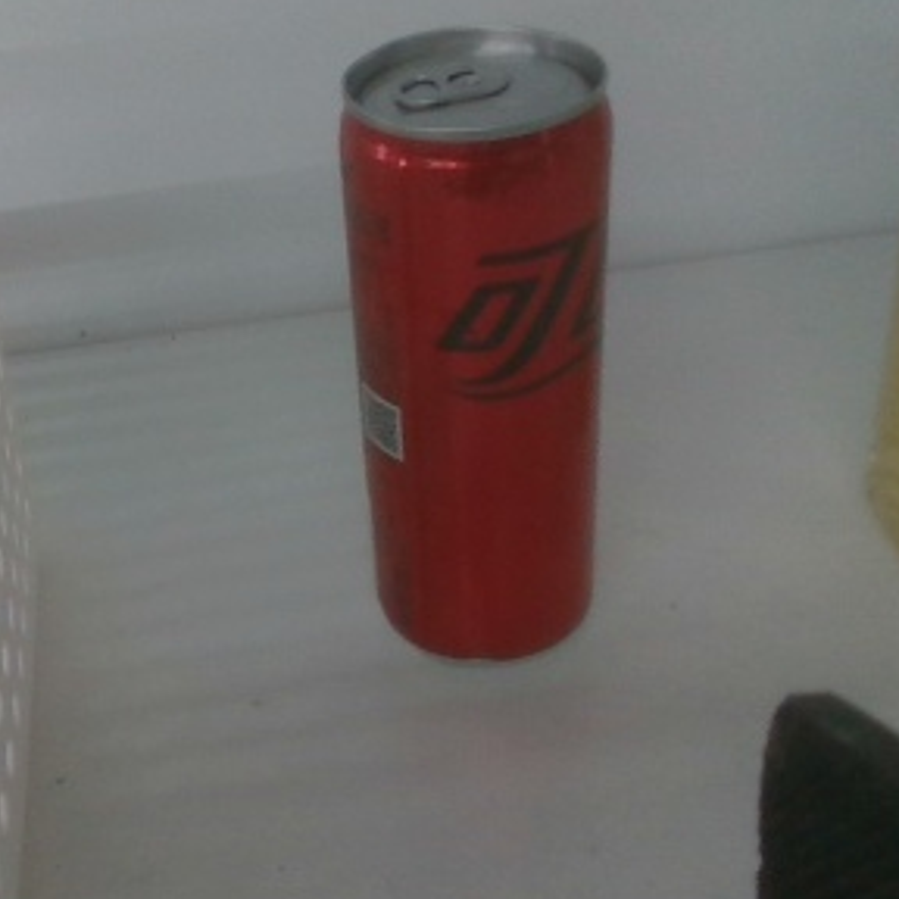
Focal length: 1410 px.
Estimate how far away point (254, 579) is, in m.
0.39
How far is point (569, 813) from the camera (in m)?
0.32
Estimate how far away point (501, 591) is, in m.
0.33
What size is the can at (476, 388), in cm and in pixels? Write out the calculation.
Real size ≈ 14.7 cm
Edges: (476, 29), (476, 657)
Size in the image = 657 - 29 = 628 px
